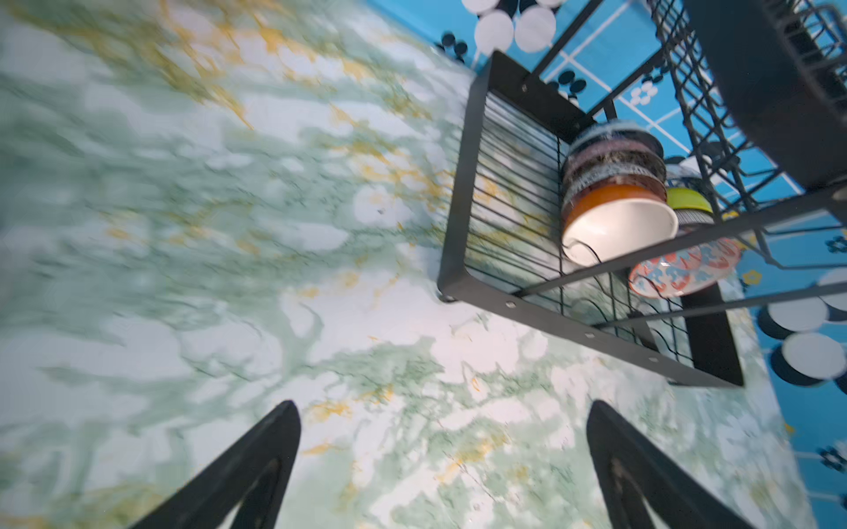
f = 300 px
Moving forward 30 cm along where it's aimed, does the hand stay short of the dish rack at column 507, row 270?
No
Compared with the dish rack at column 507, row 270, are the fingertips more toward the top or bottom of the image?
Bottom
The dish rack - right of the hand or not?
Yes
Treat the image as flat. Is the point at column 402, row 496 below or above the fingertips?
Below
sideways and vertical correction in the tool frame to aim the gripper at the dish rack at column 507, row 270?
8.1 cm right, 8.8 cm down
